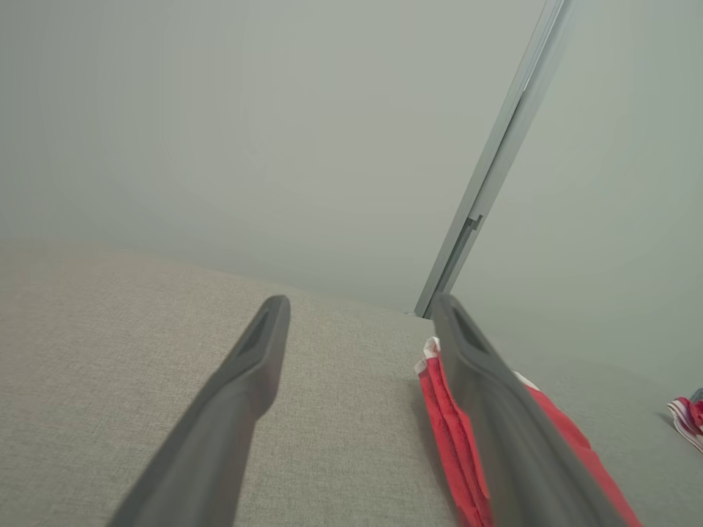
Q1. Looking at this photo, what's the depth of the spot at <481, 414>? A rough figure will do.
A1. 7 cm

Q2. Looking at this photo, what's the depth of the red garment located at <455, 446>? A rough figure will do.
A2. 25 cm

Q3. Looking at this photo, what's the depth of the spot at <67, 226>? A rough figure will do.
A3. 70 cm

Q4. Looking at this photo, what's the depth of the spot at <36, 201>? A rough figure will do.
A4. 68 cm

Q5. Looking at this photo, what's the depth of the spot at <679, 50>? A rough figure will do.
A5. 67 cm

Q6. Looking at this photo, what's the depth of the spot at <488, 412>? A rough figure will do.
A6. 7 cm

